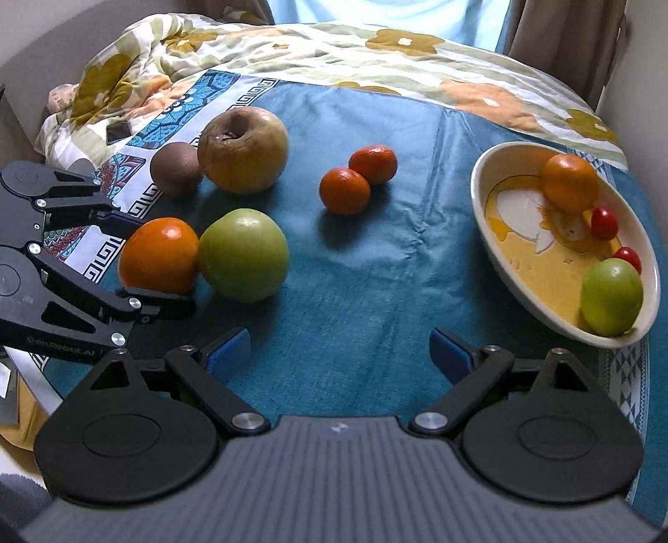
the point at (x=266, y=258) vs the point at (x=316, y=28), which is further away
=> the point at (x=316, y=28)
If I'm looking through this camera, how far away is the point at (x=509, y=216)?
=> 0.228 metres
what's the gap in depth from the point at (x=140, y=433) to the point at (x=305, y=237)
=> 0.179 metres
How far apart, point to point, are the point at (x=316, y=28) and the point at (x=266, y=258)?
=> 1.263 metres
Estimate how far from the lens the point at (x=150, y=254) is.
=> 0.159 metres
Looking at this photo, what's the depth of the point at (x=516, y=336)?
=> 0.177 metres
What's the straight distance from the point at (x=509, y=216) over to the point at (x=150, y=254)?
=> 0.263 metres
